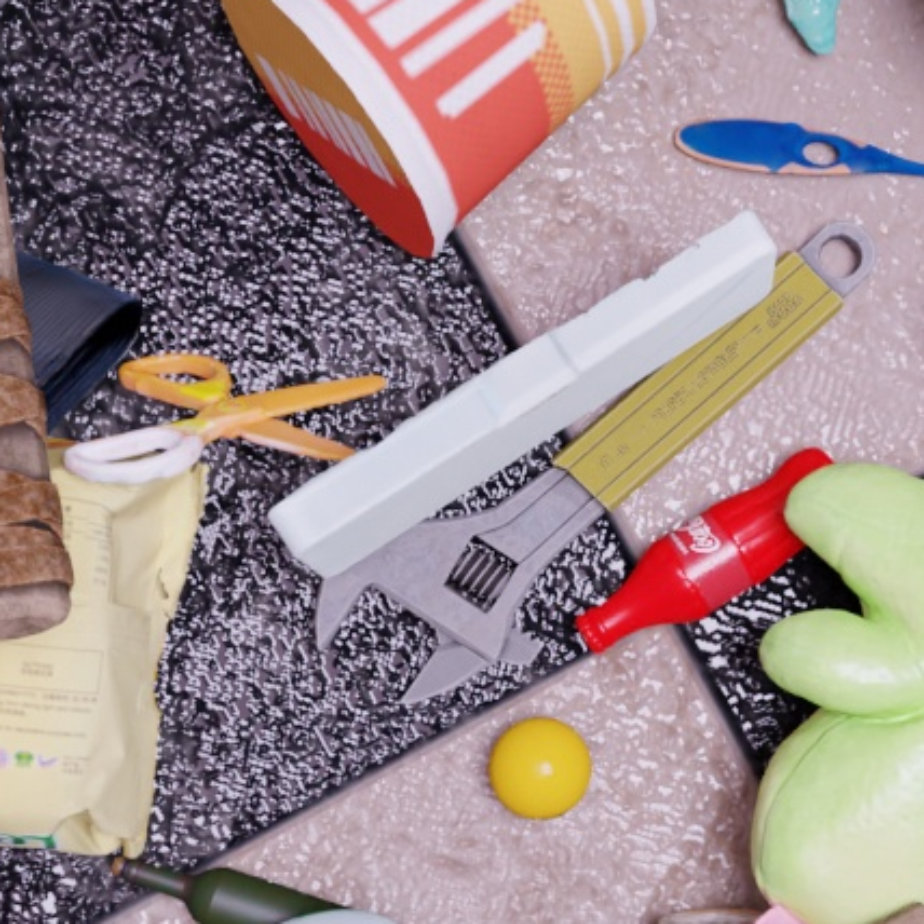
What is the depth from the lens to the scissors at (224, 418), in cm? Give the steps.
Edge pixels: (64, 452), (353, 452)
True size across the line of sight ≈ 10.8 cm
Apparent size = 353 - 64 = 289 px
Focal length ≈ 1980 px
Distance = focal length * true size / apparent size = 1980 * 10.8 / 289 = 74.0 cm
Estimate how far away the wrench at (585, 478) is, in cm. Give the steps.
Edge pixels: (323, 662), (875, 265)
True size across the line of sight ≈ 27.1 cm
Apparent size = sqrt((875 - 323)^2 + (662 - 265)^2) = 680 px
Distance = focal length * true size / apparent size = 1980 * 27.1 / 680 = 78.9 cm
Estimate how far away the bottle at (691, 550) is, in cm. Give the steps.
Edge pixels: (575, 622), (829, 464)
True size across the line of sight ≈ 11.8 cm
Apparent size = sqrt((829 - 575)^2 + (622 - 464)^2) = 299 px
Distance = focal length * true size / apparent size = 1980 * 11.8 / 299 = 78.1 cm
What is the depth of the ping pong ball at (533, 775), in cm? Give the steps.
Edge pixels: (487, 768), (592, 768)
True size across the line of sight ≈ 4.1 cm
Apparent size = 592 - 487 = 105 px
Distance = focal length * true size / apparent size = 1980 * 4.1 / 105 = 77.3 cm
